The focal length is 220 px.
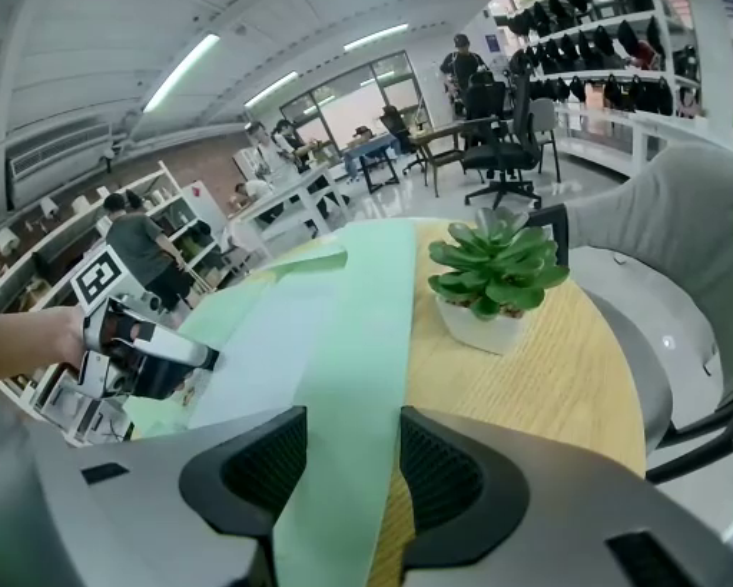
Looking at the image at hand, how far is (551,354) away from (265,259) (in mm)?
3244

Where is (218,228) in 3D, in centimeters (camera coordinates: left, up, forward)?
(222.2, 100.5, 283.7)

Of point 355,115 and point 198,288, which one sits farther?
point 355,115

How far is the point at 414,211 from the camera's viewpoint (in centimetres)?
209.4

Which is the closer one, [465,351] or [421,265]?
[465,351]

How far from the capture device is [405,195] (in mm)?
2534

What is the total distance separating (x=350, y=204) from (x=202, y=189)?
228.4cm

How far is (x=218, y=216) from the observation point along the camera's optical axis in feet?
9.444

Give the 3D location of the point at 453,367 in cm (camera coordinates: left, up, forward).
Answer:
(-6.1, -5.1, 14.3)

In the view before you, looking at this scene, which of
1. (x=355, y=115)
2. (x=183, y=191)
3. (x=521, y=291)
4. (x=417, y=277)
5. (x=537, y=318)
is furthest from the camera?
(x=355, y=115)

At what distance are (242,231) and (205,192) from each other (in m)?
0.988

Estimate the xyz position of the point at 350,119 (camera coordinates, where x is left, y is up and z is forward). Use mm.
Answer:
(362, 4173, 4456)

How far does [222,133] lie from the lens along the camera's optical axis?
364.6 cm

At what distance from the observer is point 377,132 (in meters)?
4.647

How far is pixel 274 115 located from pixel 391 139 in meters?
3.820

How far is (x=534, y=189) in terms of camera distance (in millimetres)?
1611

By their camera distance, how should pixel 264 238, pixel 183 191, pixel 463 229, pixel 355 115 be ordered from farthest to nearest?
1. pixel 355 115
2. pixel 183 191
3. pixel 264 238
4. pixel 463 229

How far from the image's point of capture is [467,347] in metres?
0.148

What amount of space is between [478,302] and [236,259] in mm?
3704

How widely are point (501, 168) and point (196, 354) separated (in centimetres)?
182.1

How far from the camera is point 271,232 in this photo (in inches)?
58.70

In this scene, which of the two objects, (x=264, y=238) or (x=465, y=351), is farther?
(x=264, y=238)

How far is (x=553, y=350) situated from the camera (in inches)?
4.62
